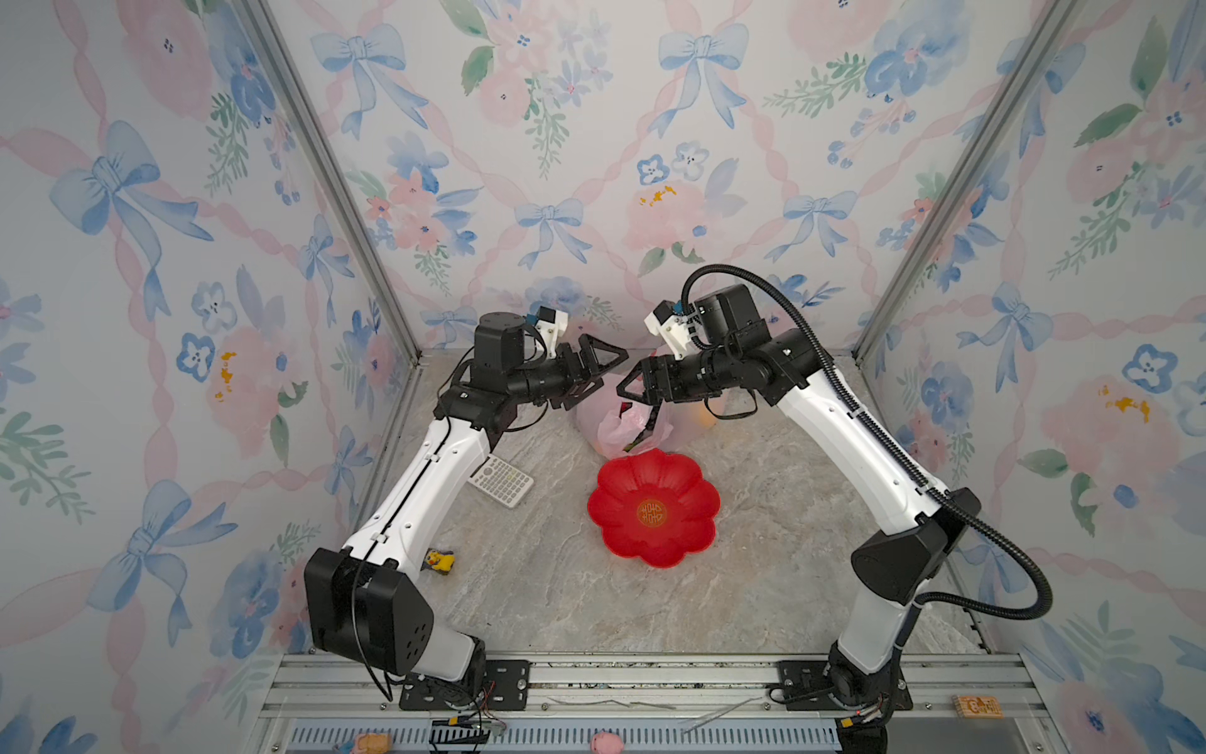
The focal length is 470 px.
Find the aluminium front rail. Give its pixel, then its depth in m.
(973, 702), 0.734 m
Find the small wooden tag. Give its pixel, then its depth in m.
(972, 706), 0.732 m
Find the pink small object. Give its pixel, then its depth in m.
(604, 741), 0.691 m
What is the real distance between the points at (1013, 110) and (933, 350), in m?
0.45
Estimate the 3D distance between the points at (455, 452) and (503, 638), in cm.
45.6
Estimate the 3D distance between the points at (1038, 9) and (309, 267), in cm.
128.5
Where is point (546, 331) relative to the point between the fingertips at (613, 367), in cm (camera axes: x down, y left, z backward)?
-5.2, 10.2, 2.8
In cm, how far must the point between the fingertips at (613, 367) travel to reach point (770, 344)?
27.2
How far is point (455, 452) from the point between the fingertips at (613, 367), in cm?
30.6
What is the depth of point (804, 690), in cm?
74.9
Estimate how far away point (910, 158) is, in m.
0.91
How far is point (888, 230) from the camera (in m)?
1.03
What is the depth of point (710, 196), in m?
0.97
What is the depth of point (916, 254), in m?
1.03
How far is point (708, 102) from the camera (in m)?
0.84
